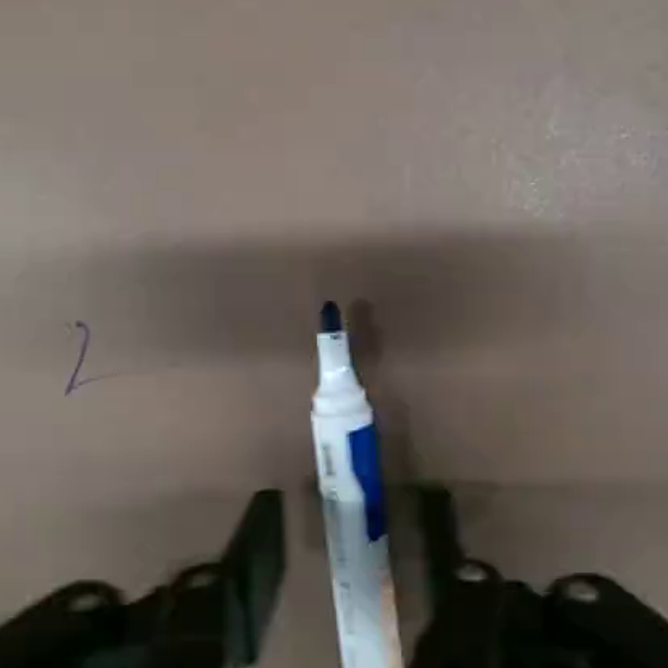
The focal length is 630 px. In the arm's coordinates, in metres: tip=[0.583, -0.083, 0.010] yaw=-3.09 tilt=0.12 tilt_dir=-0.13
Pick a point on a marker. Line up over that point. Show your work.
Marker: at (346, 432)
Spot straight below the gripper: (355, 516)
Offset right in the image ≈ 0.000 m
Offset up in the image ≈ 0.026 m
Image right, in the arm's axes = (cos(yaw), sin(yaw)) = (cos(-3.09), sin(-3.09)) = (-0.999, -0.052)
Image up, in the arm's axes = (-sin(yaw), cos(yaw)) = (0.052, -0.999)
Move = offset right · image right + offset up · image up = 0.000 · (-0.999, -0.052) + 0.026 · (0.052, -0.999) = (0.001, -0.026) m
Target = tip + move = (0.583, -0.083) + (0.001, -0.026) = (0.584, -0.109) m
Distance to move = √(0.001² + (-0.026)²) = 0.026 m
Lined up already (within 0.02 m)? 0.026 ≥ 0.02, so no
